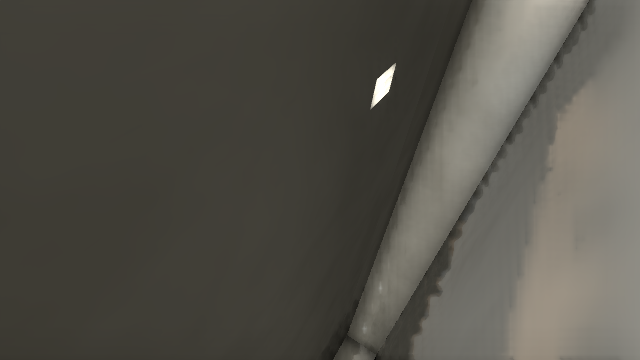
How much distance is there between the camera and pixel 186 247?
0.11 m

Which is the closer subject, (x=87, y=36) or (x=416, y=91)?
(x=87, y=36)

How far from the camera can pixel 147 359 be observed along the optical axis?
12.4 centimetres

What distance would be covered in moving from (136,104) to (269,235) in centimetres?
10.7

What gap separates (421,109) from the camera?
1.291 ft

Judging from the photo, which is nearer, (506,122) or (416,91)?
(416,91)

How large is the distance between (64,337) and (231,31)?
89 millimetres

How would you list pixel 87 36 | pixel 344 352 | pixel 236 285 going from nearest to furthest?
pixel 87 36 → pixel 236 285 → pixel 344 352

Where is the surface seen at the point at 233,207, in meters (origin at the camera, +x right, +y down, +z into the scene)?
(-0.033, 0.010, 0.129)

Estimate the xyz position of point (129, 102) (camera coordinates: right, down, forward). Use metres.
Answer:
(-0.041, -0.017, 0.073)

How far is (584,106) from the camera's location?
14.8 cm

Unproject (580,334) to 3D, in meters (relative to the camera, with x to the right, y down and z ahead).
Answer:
(0.052, 0.031, 0.067)

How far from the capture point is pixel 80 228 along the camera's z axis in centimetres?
7.6

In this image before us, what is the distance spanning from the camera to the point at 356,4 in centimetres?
14.2

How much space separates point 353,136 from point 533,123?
0.513 ft

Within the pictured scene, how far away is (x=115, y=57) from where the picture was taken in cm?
6.6

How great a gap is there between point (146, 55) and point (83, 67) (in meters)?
0.01

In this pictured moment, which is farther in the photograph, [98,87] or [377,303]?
[377,303]

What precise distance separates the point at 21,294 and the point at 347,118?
0.514 ft

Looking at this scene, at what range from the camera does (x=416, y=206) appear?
57.6cm

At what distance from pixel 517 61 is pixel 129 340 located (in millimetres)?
424

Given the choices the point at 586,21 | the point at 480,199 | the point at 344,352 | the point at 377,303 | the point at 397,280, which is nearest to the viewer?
the point at 586,21

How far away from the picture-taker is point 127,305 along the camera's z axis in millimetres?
101
